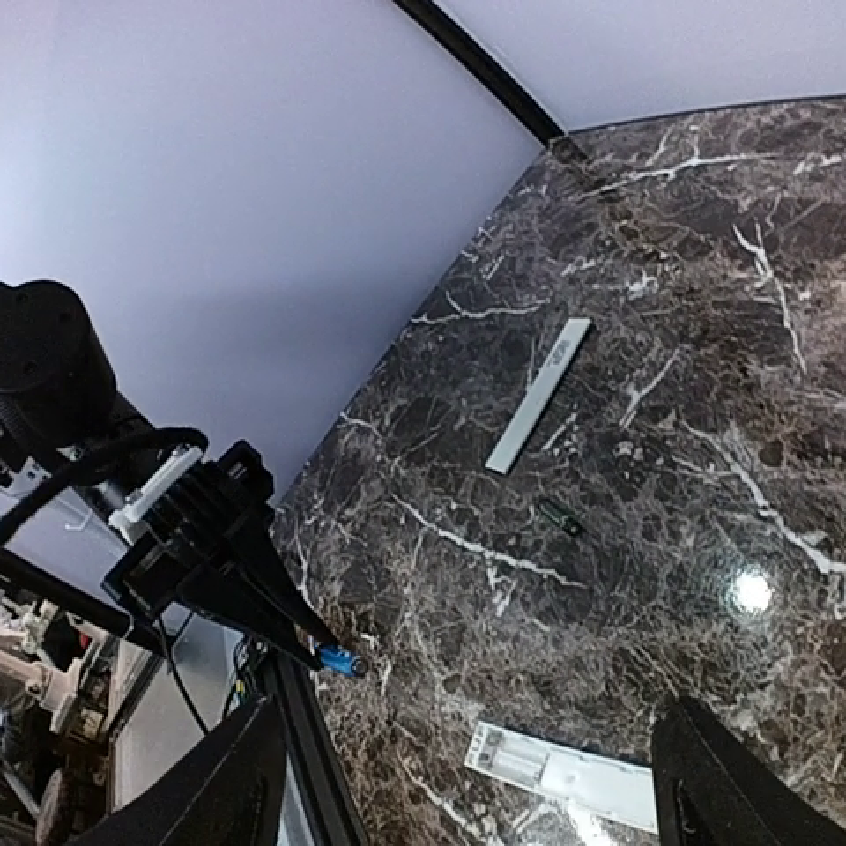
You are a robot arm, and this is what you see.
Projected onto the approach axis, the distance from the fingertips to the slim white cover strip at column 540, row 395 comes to 40 centimeters.
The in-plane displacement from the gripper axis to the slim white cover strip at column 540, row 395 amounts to 6 centimeters right and 11 centimeters down.
